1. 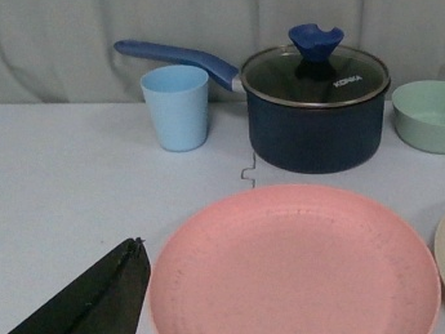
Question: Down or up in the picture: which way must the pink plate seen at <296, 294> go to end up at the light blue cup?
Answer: up

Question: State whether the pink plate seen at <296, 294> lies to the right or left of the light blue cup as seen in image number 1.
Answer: right

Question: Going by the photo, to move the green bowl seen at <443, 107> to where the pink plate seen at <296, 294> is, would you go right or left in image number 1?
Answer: left

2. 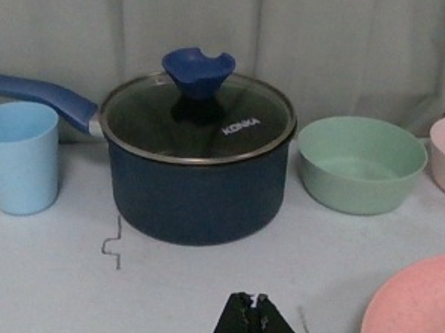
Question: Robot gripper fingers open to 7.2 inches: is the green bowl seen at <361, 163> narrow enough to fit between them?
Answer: yes

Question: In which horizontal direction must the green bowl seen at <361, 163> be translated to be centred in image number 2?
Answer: left

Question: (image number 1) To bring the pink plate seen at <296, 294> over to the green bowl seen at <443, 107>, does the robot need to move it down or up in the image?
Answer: up

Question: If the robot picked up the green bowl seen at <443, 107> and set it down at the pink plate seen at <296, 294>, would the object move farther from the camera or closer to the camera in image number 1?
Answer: closer

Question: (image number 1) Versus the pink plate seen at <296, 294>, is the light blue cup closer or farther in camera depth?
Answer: farther

